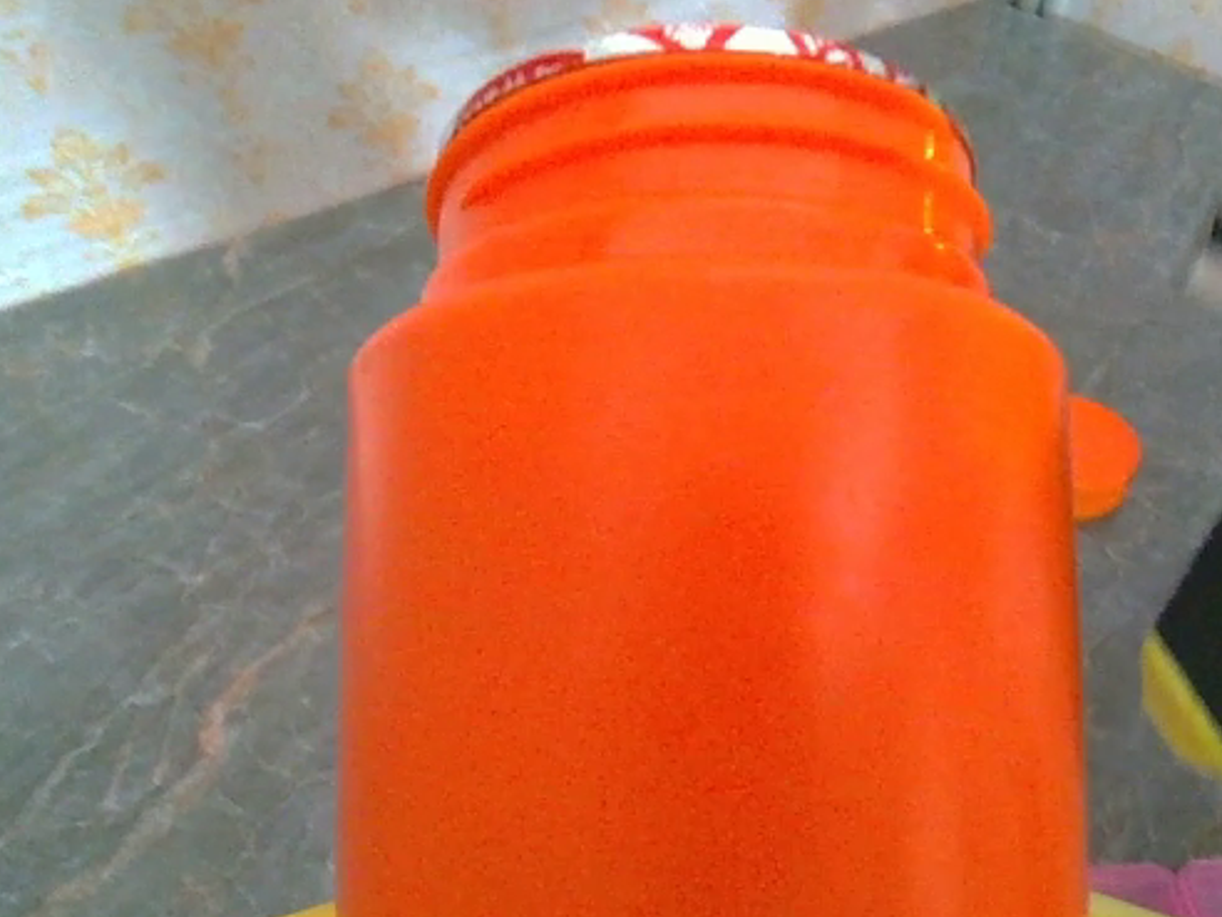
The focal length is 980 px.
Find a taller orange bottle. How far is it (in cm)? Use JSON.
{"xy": [711, 838], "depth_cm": 5.2}
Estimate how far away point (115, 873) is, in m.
0.266
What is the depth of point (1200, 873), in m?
0.244
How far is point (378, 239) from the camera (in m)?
0.480
